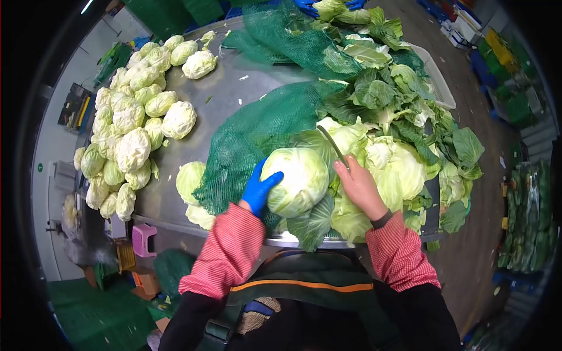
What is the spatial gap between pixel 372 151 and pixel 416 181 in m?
0.15

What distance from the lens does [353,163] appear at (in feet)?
1.19

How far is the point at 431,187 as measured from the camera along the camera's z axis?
1.548 ft

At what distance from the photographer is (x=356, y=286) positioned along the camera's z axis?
0.23m

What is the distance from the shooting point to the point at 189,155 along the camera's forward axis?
57.9 centimetres

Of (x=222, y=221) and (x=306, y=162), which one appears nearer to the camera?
(x=222, y=221)

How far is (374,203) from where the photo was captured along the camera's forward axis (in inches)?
12.81

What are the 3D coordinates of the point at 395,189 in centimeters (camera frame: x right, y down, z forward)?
(25.9, 1.8, 39.9)

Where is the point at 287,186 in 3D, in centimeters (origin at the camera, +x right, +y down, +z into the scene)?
(-1.1, 0.8, 37.2)

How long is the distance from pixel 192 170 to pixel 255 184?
0.25 m

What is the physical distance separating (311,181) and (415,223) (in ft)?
1.16

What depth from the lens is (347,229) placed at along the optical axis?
40.9 centimetres

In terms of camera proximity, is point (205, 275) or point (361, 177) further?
point (361, 177)

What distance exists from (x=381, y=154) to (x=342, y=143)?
0.12m

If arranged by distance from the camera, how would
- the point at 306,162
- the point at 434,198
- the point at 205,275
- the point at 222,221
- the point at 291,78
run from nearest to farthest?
the point at 205,275 → the point at 222,221 → the point at 306,162 → the point at 434,198 → the point at 291,78

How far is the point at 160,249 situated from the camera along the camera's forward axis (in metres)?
1.45

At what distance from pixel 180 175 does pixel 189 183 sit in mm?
47

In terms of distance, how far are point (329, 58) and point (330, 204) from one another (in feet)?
1.59

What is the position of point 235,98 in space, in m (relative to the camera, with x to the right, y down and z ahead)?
(-0.209, -0.309, 0.586)

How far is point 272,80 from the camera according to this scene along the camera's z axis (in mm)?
572

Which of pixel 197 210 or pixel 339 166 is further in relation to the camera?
pixel 197 210

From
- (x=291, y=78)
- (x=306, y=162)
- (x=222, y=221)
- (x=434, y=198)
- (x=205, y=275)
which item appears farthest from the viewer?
(x=291, y=78)

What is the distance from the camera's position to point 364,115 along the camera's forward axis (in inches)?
18.84
